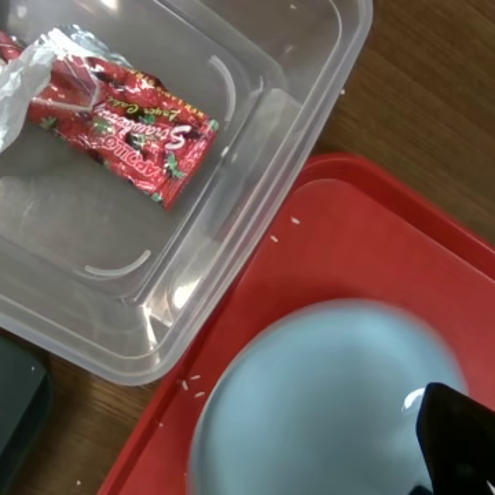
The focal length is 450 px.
Query: Relative to the red wrapper, does the gripper go away from or toward it when sliding slightly right in the camera's view? Format: JSON
Result: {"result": "away from"}
Query: Which thirds line would the red wrapper have to cross the centre of the frame to reach: right or left? Format: JSON
Result: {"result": "right"}
Query: To move the red tray at (362, 241) toward the middle of the image, do I slide it left or right? Format: JSON
Result: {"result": "left"}
